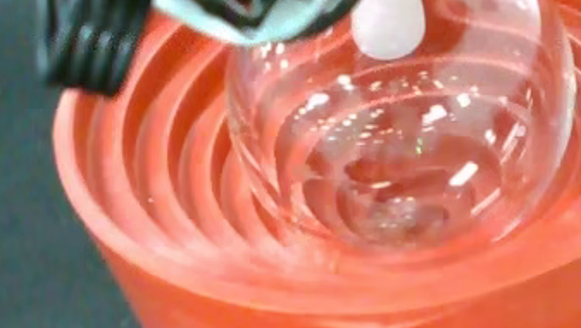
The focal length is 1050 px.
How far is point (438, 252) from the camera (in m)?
0.145
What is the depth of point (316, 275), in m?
0.140
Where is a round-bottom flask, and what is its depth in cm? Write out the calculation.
Pixel: (407, 128)
Endpoints: (277, 218), (550, 1)
Size in the image = √((550 - 277)² + (218 - 1)²) = 349 px
Actual size ≈ 4.8 cm
Depth = focal length × actual size / size in the image = 1050 × 4.8 / 349 = 14.4 cm
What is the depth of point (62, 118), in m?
0.146
